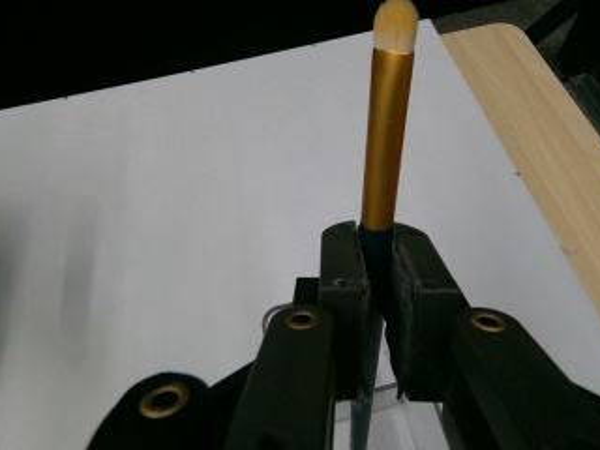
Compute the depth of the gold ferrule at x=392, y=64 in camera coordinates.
Roughly 2.8 inches.
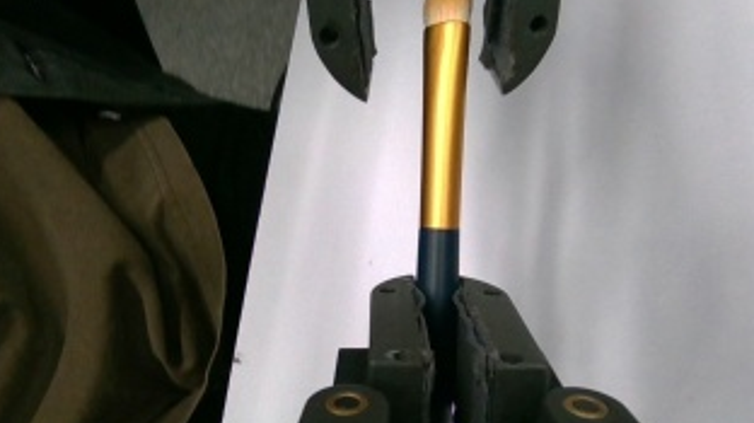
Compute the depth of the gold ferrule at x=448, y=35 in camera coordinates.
Roughly 3.1 inches.
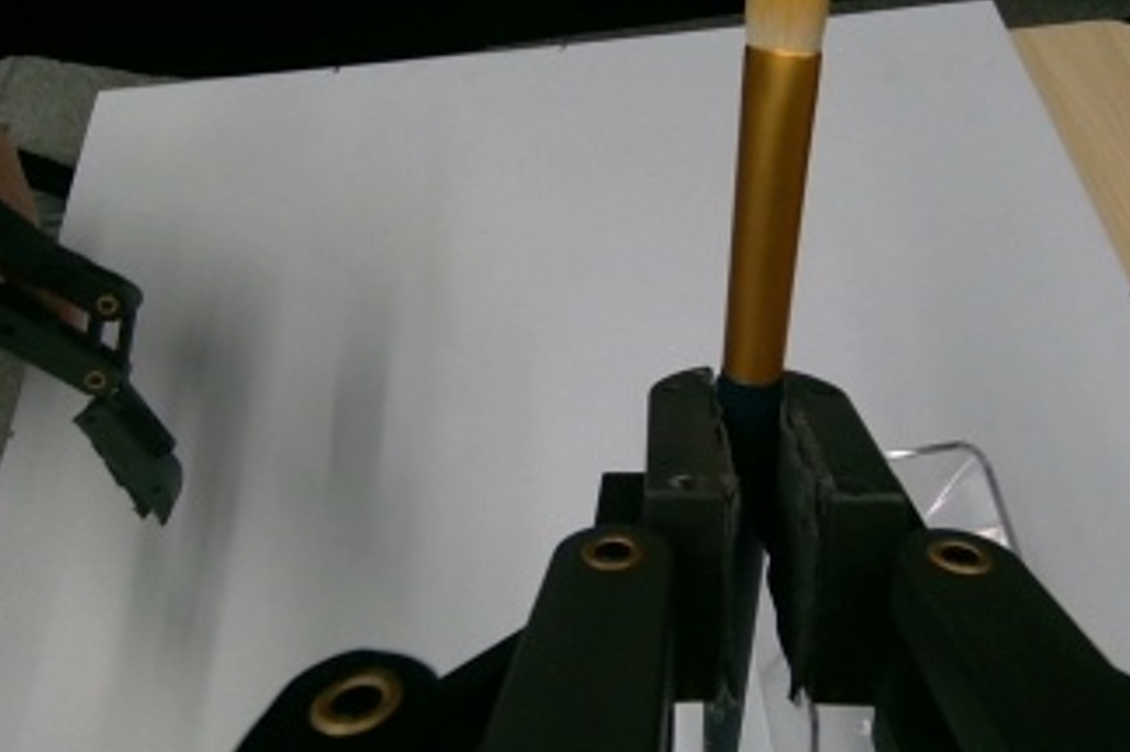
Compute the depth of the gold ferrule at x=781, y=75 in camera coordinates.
Roughly 2.8 inches.
